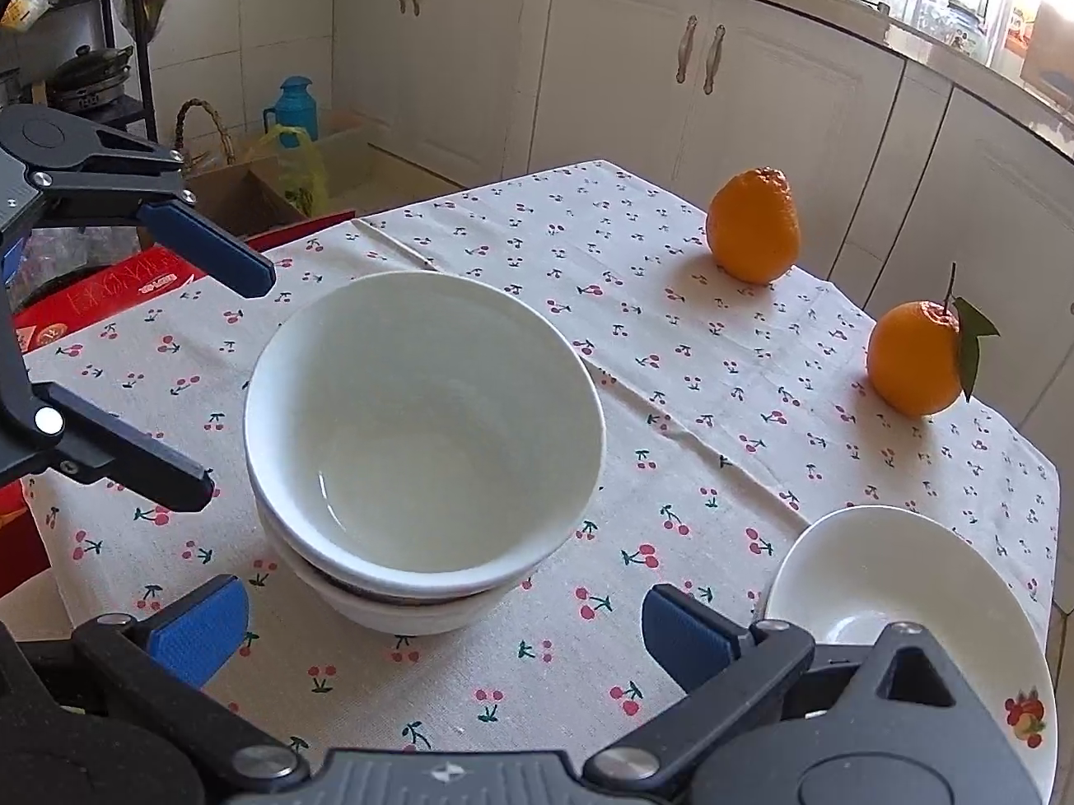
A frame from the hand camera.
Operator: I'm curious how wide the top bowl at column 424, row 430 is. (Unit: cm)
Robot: 10.7 centimetres
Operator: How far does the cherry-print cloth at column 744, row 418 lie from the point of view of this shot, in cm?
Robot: 33.4 centimetres
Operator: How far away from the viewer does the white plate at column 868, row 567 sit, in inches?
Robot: 9.3 inches
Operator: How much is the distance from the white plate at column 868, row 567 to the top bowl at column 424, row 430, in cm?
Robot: 21.8 centimetres
